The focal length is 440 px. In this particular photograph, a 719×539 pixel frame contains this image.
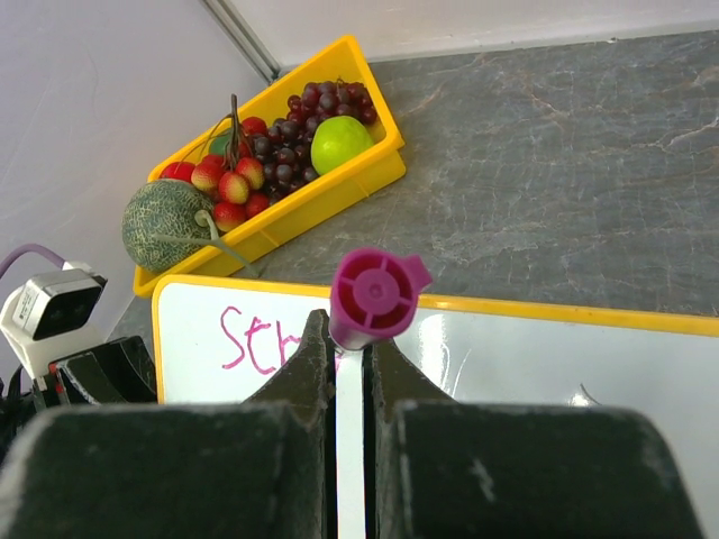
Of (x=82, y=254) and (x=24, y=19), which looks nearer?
(x=24, y=19)

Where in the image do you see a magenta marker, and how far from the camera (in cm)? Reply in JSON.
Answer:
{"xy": [376, 295], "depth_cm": 7.8}

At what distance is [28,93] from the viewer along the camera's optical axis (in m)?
0.56

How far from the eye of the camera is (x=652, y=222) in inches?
13.28

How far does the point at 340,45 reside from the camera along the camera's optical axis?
1.887 ft

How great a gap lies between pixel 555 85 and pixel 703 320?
0.38m

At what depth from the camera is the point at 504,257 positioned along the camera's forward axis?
0.39 m

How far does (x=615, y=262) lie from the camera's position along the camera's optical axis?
33.7cm

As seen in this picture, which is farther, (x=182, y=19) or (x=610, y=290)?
(x=182, y=19)

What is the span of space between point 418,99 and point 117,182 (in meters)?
0.47

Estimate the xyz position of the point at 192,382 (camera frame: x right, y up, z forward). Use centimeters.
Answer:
(-10.8, -7.3, 28.6)

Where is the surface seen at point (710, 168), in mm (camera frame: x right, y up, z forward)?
(273, 78, 335)

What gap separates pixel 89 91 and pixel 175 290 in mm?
494

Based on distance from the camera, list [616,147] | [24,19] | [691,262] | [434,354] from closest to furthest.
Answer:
[434,354] → [691,262] → [616,147] → [24,19]

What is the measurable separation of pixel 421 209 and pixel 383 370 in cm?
37.1

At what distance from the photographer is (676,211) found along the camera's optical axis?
1.091 ft

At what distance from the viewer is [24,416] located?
1.020ft

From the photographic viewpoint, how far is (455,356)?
0.19m
